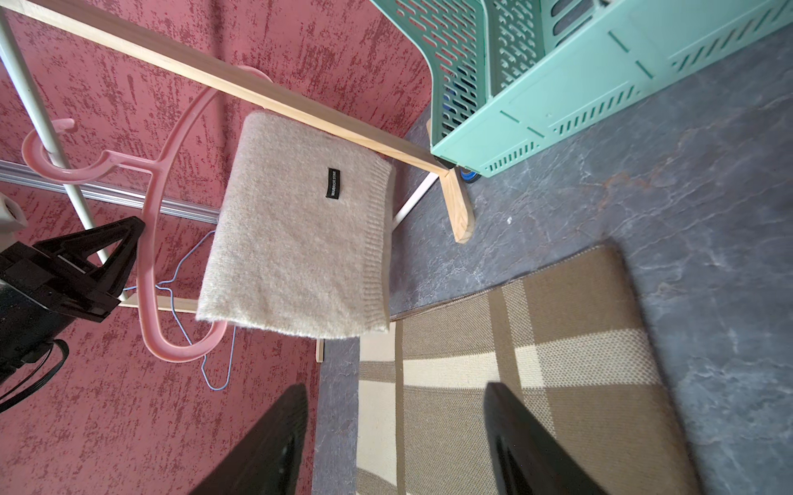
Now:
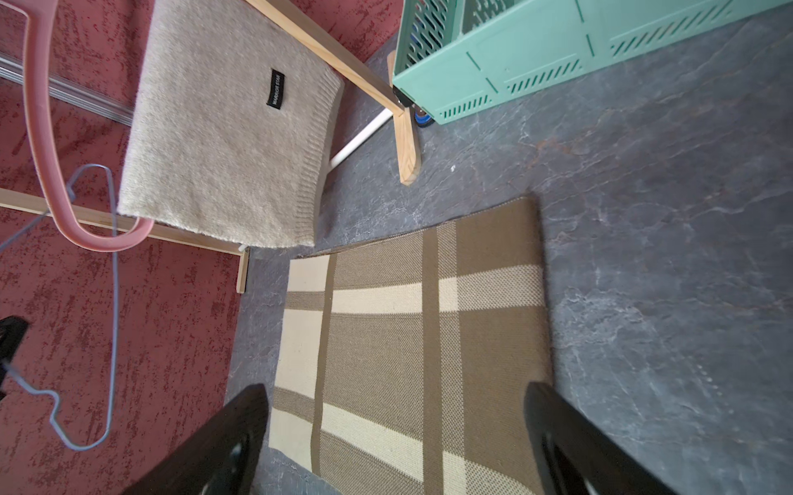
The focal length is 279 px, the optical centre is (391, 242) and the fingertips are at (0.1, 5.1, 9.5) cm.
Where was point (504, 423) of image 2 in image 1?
out of view
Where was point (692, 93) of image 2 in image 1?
out of view
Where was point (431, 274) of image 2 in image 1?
[505, 342]
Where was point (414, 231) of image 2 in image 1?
[478, 292]
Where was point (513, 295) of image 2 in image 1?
[613, 370]
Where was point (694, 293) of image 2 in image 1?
out of view
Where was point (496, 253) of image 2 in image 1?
[579, 315]
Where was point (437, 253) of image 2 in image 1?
[507, 317]
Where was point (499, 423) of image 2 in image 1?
out of view
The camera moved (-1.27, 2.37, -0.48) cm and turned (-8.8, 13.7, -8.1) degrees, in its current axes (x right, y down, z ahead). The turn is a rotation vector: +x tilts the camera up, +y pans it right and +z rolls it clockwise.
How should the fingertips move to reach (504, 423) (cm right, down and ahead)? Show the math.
Match in image 1: out of view, so can't triangulate
Depth ≈ 21.9 cm
Right of the camera ≈ 8.9 cm
Down from the camera ≈ 13.3 cm
Offset = (right, down, depth) − fingertips = (8.9, 13.3, 21.9) − (0.1, 5.1, 9.5) = (8.8, 8.2, 12.4) cm
Between the fingers? no
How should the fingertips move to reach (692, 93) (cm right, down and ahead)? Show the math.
Match in image 1: out of view, so can't triangulate
Depth ≈ 18.9 cm
Right of the camera ≈ 20.5 cm
Down from the camera ≈ -9.5 cm
Offset = (right, down, depth) − fingertips = (20.5, -9.5, 18.9) − (0.1, 5.1, 9.5) = (20.4, -14.6, 9.4) cm
Between the fingers? no
